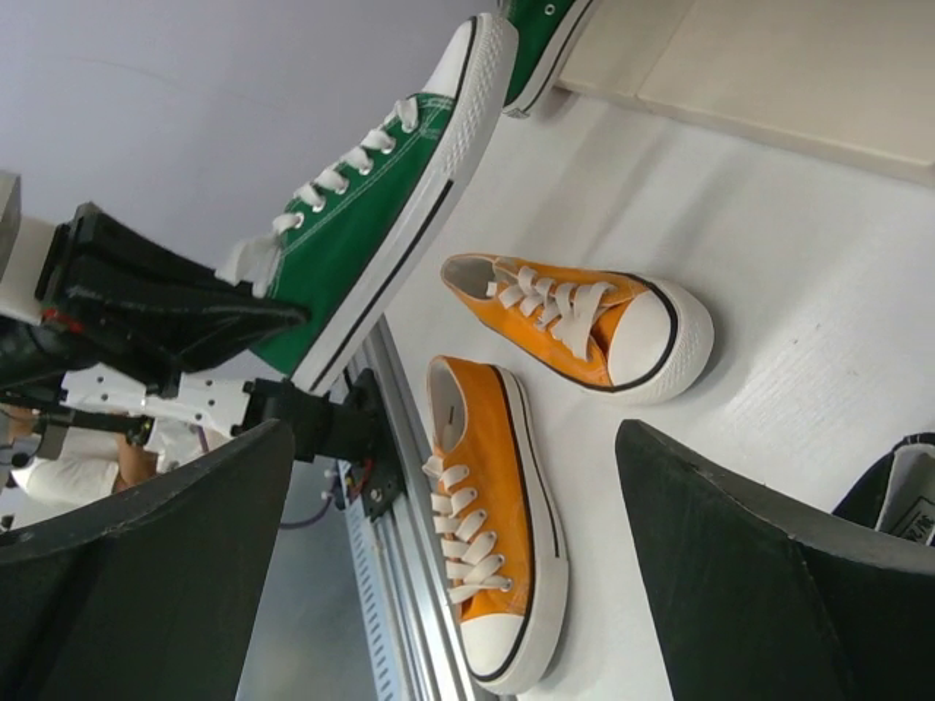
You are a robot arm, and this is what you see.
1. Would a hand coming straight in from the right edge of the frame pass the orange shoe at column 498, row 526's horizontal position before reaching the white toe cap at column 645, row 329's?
No.
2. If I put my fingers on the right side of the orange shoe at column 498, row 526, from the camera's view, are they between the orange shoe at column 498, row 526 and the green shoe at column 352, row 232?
No.
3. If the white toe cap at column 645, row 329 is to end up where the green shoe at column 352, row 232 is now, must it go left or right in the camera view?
Left.
